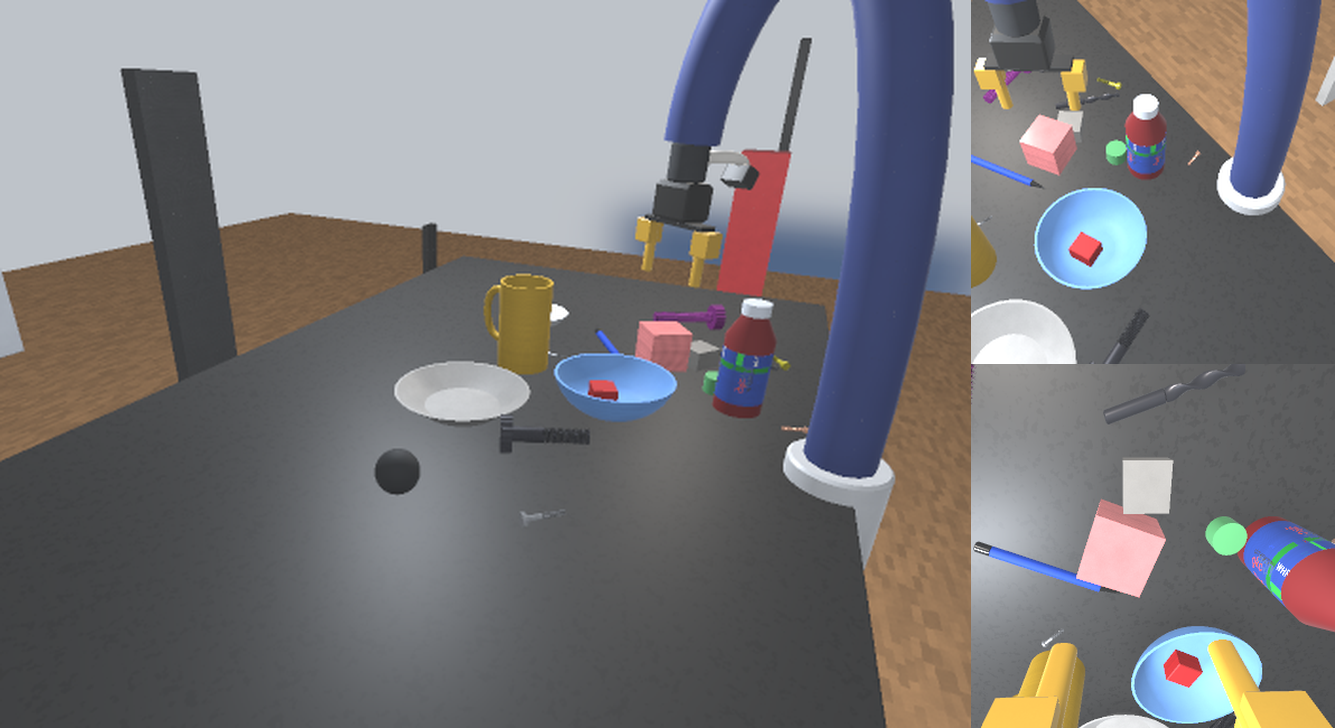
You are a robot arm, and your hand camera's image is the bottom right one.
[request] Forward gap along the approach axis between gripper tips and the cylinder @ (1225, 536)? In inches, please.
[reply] 4.0
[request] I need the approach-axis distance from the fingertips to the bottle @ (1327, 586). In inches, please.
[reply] 1.0
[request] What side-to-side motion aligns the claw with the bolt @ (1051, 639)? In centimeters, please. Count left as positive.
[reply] 8.8
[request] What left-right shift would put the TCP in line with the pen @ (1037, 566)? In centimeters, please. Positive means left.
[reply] 8.8
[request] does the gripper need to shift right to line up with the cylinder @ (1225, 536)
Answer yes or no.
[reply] yes
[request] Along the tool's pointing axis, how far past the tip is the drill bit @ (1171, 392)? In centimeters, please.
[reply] 11.3
